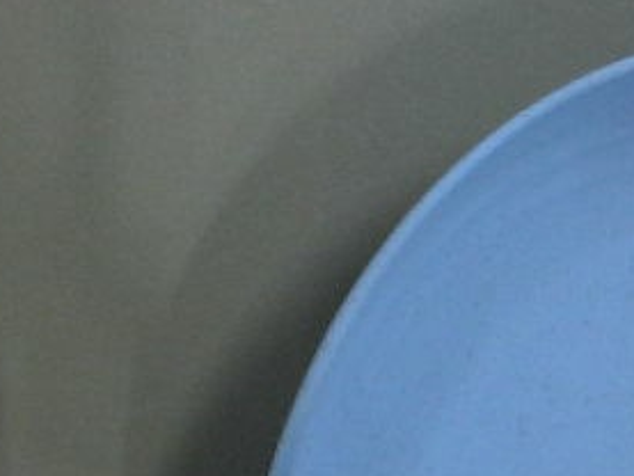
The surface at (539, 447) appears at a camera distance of 21.8 centimeters.
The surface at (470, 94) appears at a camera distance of 22.0 centimeters.
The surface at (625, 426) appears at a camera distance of 22.6 centimeters.
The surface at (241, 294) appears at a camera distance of 20.1 centimeters.
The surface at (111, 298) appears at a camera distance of 19.3 centimeters.
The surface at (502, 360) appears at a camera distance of 21.6 centimeters.
